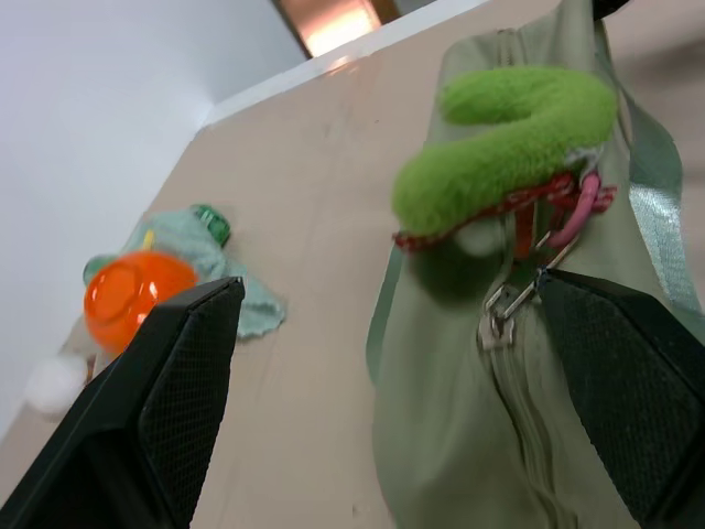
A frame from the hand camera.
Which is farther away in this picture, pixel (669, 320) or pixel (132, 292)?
Checking pixel (669, 320) against pixel (132, 292), the farther from the camera turns out to be pixel (132, 292).

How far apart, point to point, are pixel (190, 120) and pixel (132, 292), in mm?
The vector from pixel (190, 120) to pixel (132, 292) has a length of 565 mm.

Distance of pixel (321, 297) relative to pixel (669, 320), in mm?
The 3D distance between pixel (669, 320) and pixel (321, 297) comes to 319 mm.

